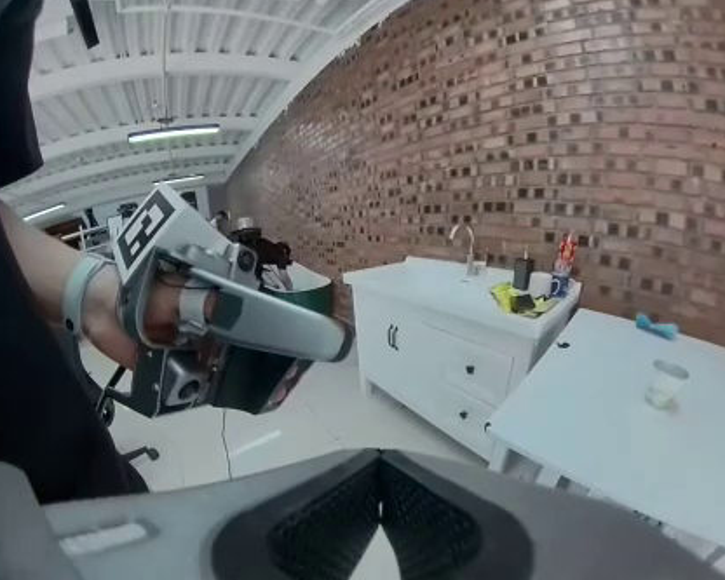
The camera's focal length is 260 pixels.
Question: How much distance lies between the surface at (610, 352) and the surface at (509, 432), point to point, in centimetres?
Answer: 45.5 cm

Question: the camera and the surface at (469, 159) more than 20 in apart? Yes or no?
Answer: yes

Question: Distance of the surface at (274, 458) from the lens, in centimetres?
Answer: 113.5 cm

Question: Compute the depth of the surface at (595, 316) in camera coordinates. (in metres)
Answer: 0.745 m

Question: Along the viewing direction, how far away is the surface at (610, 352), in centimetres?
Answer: 51.6 cm

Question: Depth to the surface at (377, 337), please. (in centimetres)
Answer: 133.5 cm

